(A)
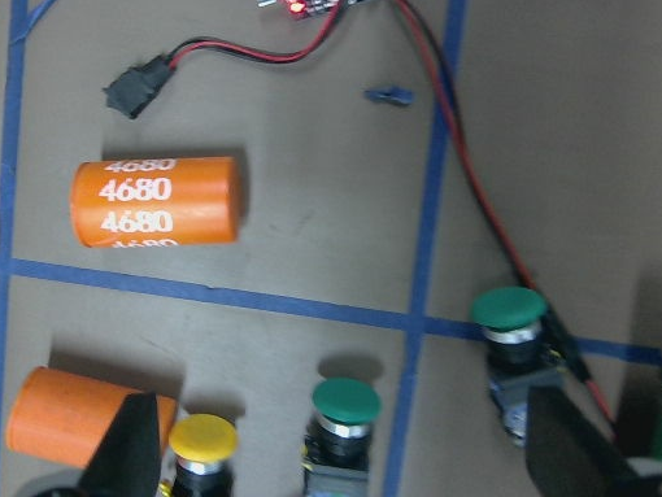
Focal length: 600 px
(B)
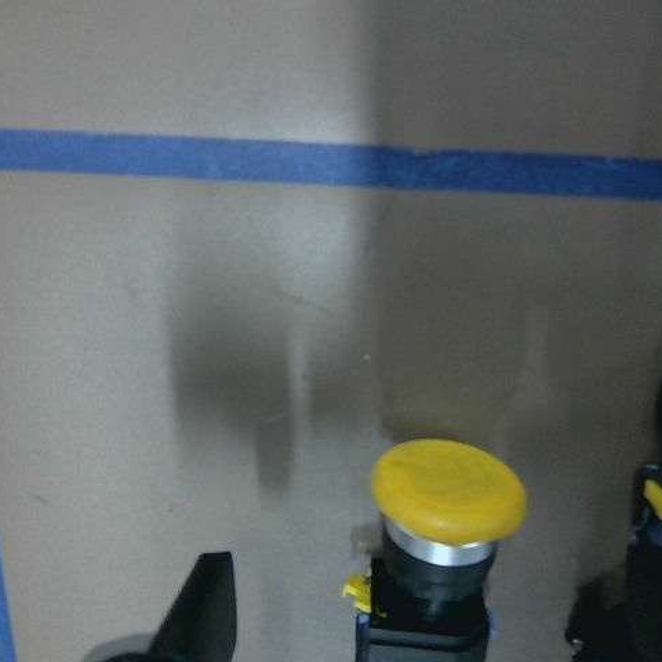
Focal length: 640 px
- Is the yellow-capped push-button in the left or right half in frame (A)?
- left
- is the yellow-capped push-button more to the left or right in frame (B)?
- right
